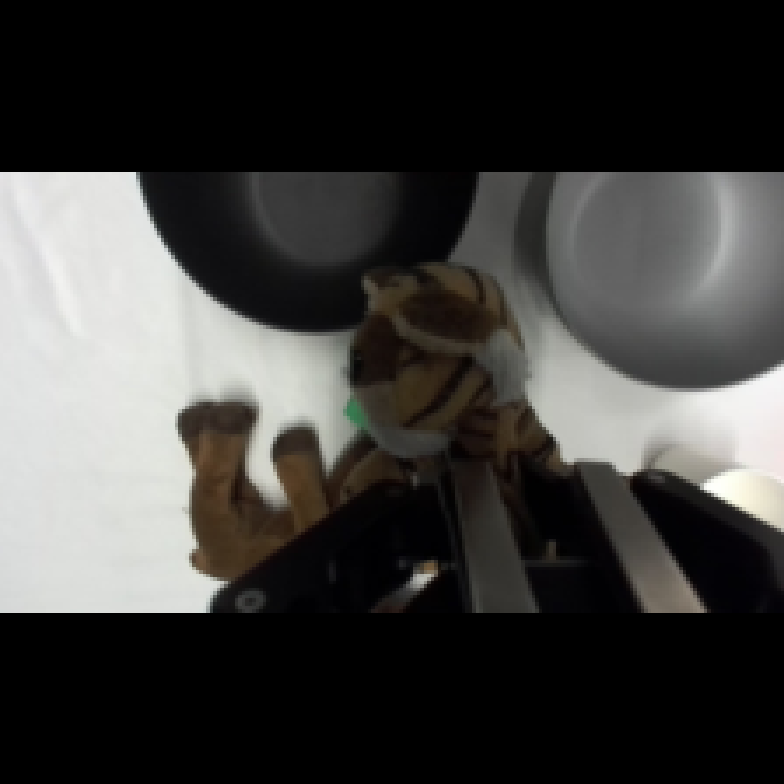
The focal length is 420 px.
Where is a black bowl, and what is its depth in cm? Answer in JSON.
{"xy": [278, 250], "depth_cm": 27.7}
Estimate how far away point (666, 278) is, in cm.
28.2
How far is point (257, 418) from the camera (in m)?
0.308
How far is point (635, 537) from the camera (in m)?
0.086
